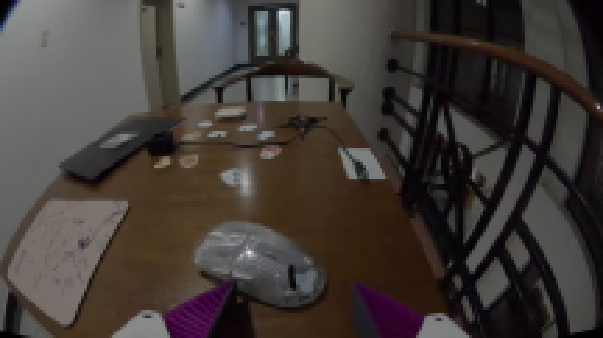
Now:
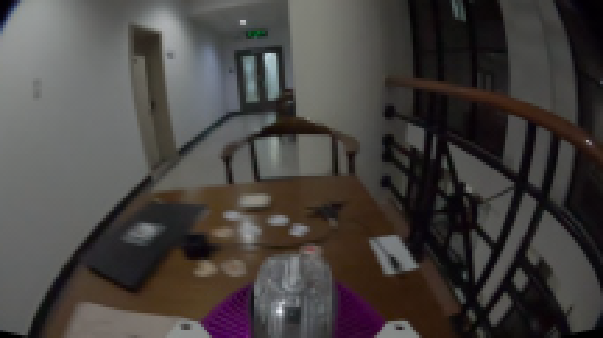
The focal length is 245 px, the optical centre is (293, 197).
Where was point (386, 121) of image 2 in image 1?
[388, 74]
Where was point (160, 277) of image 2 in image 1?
[120, 172]
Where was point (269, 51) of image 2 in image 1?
[283, 8]
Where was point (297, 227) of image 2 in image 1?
[265, 133]
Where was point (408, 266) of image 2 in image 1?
[376, 175]
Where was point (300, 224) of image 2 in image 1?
[269, 131]
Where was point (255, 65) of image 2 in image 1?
[268, 21]
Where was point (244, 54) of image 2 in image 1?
[257, 9]
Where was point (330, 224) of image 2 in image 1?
[300, 132]
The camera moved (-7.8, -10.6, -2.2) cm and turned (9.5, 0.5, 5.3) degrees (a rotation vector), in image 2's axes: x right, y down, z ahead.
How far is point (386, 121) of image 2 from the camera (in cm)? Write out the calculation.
In image 1: (388, 74)
Lens distortion: too large to triangulate
Estimated depth ≈ 144.7 cm
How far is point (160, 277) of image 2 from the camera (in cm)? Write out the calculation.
In image 1: (120, 172)
Lens distortion: too large to triangulate
Estimated depth ≈ 39.0 cm
